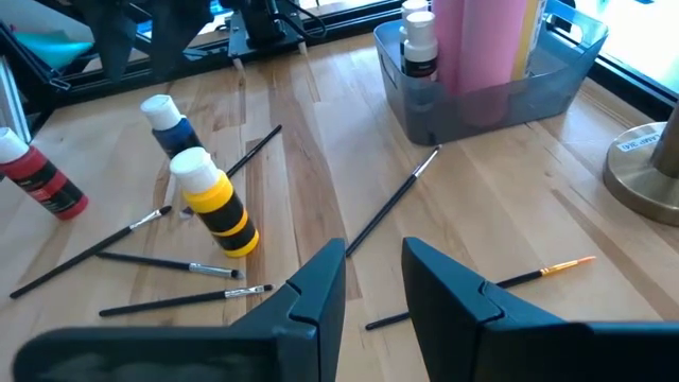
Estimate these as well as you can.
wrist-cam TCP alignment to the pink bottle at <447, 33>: 0.083 metres right and 0.081 metres up
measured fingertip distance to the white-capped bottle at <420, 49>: 0.278 metres
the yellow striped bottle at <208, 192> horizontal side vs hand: Left
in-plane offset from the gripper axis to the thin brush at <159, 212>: 0.198 metres left and 0.085 metres down
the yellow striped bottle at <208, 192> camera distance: 0.242 metres
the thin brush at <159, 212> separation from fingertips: 0.306 metres
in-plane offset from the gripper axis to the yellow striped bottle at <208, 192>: 0.108 metres left and 0.030 metres down
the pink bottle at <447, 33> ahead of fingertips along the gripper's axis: 0.256 metres
